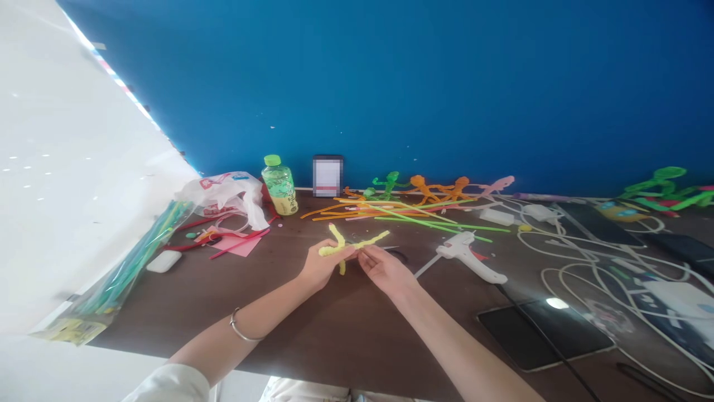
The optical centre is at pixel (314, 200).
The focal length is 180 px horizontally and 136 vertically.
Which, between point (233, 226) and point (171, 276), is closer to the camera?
point (171, 276)

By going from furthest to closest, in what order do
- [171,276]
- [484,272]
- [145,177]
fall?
[145,177] > [171,276] > [484,272]

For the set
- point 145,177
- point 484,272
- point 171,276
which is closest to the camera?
point 484,272

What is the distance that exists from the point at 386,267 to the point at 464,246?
0.644ft

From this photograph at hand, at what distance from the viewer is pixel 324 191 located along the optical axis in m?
0.543

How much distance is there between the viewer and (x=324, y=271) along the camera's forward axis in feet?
0.952

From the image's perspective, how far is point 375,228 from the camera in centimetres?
43.2

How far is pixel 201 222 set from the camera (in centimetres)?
47.5

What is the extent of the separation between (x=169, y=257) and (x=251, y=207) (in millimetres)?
222

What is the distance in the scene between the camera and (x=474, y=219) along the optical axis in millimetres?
442

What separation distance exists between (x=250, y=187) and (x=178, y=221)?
21.7cm

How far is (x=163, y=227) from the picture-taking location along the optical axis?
411mm

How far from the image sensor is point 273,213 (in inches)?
19.14

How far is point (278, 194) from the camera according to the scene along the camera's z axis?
0.400m

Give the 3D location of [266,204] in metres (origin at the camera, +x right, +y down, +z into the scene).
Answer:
(-0.137, 0.014, 0.504)

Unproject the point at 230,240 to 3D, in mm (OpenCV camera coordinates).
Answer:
(-195, 123, 415)

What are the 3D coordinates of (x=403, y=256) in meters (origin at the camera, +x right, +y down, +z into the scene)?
(0.185, 0.154, 0.368)

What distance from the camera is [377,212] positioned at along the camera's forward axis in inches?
18.31

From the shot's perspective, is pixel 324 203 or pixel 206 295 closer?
pixel 206 295

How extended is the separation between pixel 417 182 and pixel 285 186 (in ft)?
1.129

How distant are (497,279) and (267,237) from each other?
1.476 feet

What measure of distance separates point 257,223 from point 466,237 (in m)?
0.440
